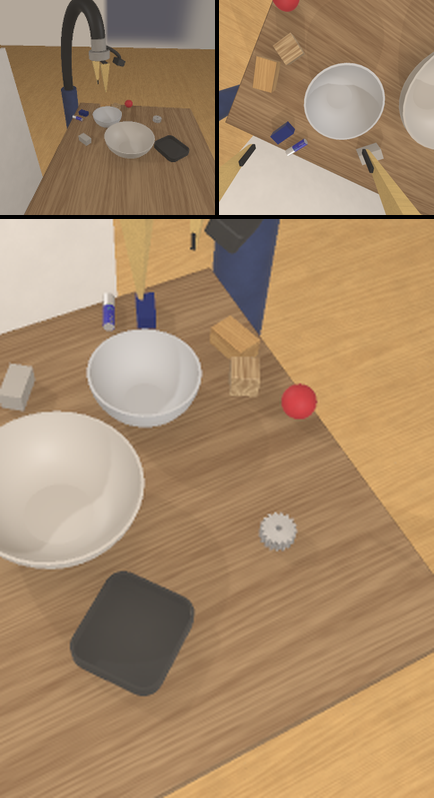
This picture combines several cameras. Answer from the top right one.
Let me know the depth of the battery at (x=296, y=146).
26.8 centimetres.
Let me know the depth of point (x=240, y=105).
24.4 centimetres.
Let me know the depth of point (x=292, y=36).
18.3 centimetres.
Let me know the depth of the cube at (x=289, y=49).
18.8 centimetres.
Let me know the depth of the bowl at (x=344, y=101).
25.1 centimetres.
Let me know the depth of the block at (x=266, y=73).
20.2 centimetres.
